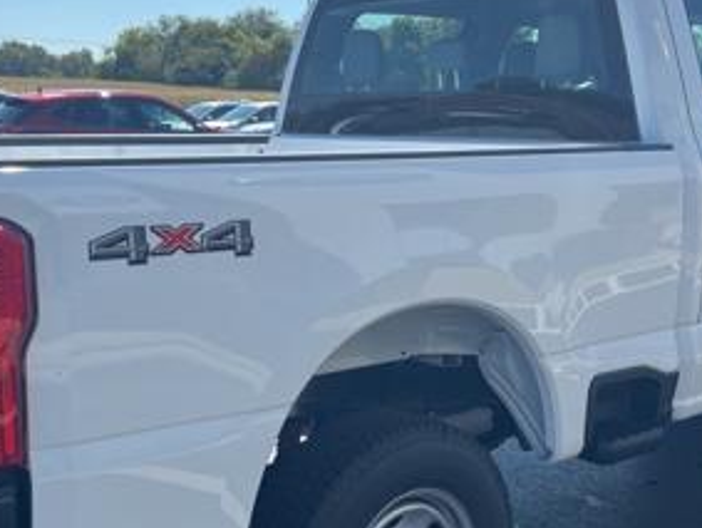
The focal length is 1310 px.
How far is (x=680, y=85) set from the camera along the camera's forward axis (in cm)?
428

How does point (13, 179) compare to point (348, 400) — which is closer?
point (13, 179)

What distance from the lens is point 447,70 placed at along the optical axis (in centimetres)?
489

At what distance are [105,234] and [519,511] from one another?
3213 millimetres

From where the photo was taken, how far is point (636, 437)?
4.08 m

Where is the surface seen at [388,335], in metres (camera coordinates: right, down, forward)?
(0.10, 0.20, 3.55)

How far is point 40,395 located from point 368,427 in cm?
101

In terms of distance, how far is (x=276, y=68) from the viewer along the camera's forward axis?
253 ft

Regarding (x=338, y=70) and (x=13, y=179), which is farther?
(x=338, y=70)

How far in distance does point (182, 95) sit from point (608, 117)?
56933 millimetres

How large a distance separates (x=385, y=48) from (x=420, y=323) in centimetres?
185

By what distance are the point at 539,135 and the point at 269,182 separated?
5.77ft

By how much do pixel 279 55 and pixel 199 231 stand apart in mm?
76522

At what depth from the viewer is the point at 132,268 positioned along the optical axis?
273 cm

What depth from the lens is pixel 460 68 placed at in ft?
15.9

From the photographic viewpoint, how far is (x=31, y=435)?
263cm

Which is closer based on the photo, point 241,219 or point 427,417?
point 241,219

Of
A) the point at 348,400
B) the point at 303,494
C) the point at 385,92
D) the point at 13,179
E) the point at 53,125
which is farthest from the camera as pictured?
the point at 53,125

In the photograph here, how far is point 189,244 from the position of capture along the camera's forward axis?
9.25 ft

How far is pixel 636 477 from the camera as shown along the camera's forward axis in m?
5.95

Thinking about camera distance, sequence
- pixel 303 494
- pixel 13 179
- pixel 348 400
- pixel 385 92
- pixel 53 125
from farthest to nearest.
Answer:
pixel 53 125 > pixel 385 92 > pixel 348 400 > pixel 303 494 > pixel 13 179

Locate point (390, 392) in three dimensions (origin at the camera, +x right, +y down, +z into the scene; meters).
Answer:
(0.12, 0.39, 3.94)

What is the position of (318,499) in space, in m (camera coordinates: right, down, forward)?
(-0.08, 0.58, 3.18)
